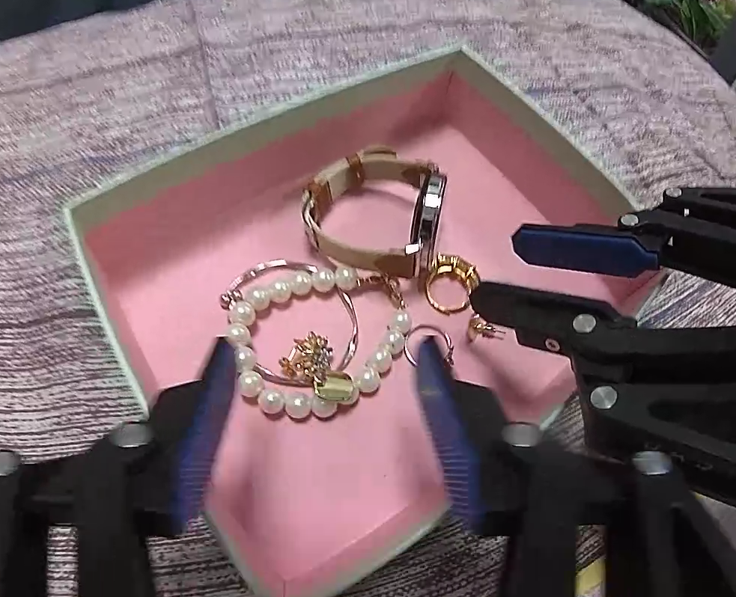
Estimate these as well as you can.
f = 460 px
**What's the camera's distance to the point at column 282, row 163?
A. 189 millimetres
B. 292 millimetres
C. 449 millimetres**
A

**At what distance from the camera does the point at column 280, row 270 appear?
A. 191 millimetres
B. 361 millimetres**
A

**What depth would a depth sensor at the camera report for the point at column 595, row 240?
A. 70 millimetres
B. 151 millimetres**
B

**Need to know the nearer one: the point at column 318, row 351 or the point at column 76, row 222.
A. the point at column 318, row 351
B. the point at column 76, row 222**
B

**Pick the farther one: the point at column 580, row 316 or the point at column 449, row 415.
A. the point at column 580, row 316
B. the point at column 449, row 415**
A

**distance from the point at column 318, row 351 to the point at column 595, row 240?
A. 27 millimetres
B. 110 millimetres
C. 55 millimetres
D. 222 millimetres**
B

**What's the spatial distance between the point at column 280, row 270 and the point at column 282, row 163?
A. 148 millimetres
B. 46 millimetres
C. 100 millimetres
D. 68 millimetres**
B

